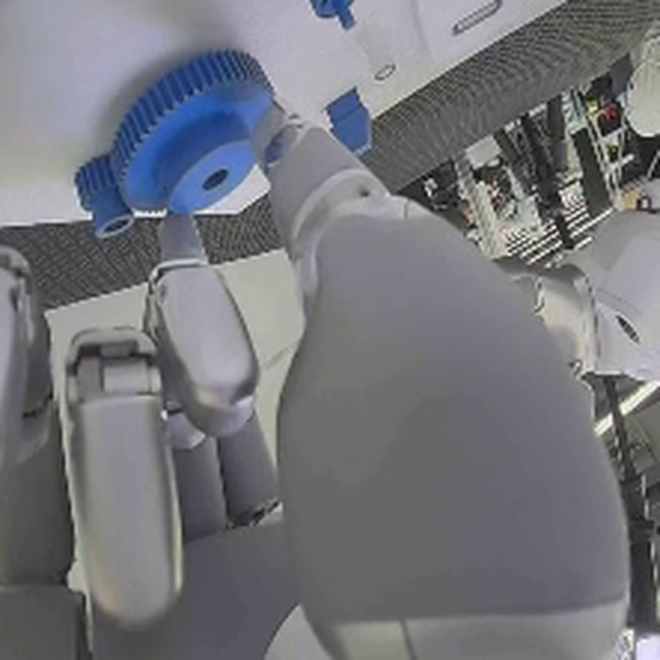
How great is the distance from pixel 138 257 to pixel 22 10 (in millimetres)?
186

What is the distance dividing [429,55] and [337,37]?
63 mm

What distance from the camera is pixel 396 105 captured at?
0.252 m

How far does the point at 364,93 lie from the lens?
0.201 m

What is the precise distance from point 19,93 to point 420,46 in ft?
0.562

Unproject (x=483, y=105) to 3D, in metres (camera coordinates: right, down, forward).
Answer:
(0.153, -0.172, 0.353)

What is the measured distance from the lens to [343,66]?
0.533 ft

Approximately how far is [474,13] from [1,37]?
0.176 metres

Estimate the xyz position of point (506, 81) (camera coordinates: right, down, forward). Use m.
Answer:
(0.162, -0.173, 0.313)

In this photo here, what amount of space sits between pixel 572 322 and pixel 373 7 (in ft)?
0.647

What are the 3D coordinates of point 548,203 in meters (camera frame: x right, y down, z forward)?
(0.411, -0.180, 0.675)

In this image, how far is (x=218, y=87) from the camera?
0.113m

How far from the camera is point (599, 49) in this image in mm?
335

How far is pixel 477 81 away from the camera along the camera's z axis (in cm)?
28.1

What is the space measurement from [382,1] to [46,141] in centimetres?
12.3

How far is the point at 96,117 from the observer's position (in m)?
0.107

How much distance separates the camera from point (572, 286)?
0.233m

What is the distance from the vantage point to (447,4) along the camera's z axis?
135 millimetres
